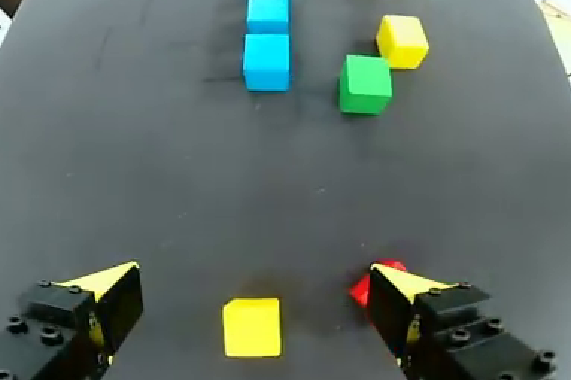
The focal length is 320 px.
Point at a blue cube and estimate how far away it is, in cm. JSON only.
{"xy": [266, 61], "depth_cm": 20.0}
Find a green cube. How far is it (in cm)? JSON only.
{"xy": [363, 87], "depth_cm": 19.0}
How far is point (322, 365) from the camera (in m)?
0.166
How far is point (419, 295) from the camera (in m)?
0.075
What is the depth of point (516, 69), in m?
0.217
